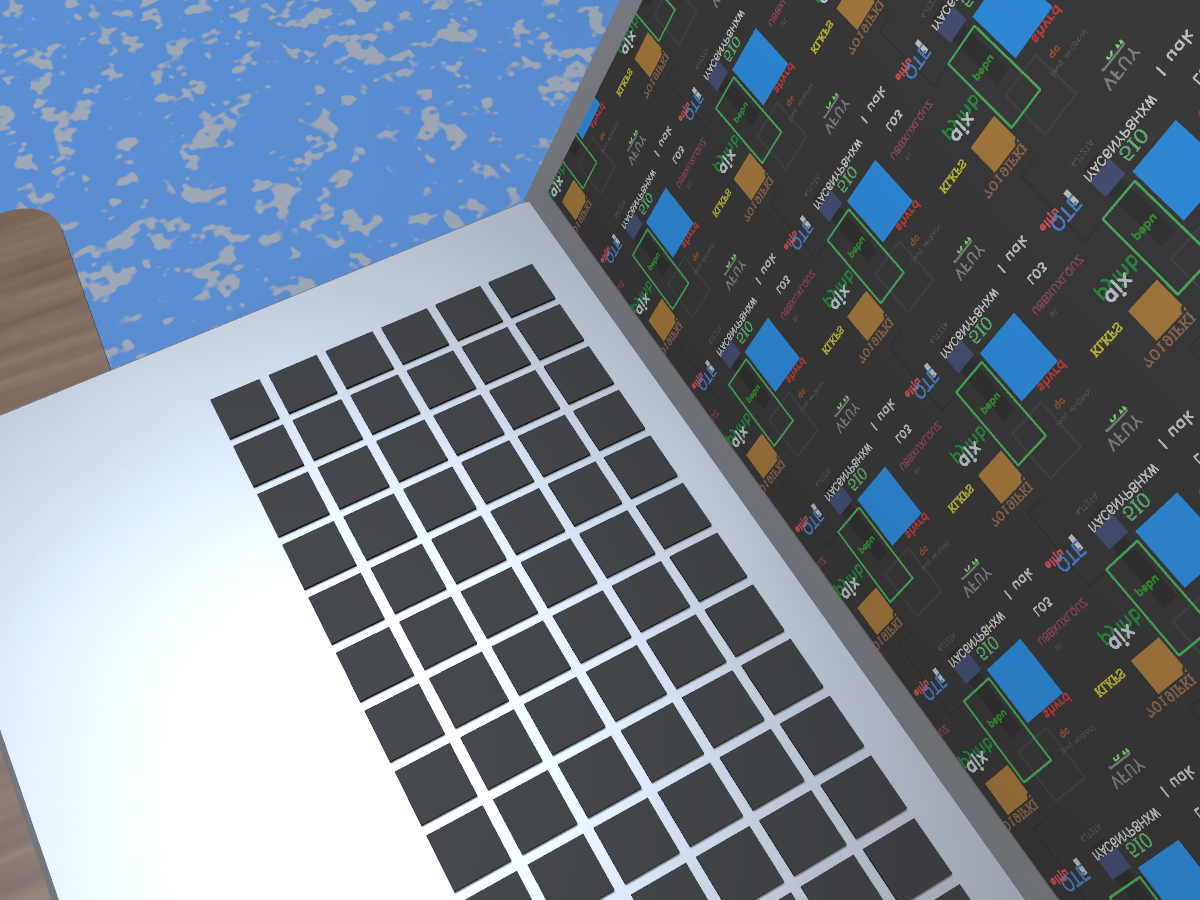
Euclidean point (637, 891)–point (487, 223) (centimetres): 22
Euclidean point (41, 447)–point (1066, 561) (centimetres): 29
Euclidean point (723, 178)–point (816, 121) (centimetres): 4
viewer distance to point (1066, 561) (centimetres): 31
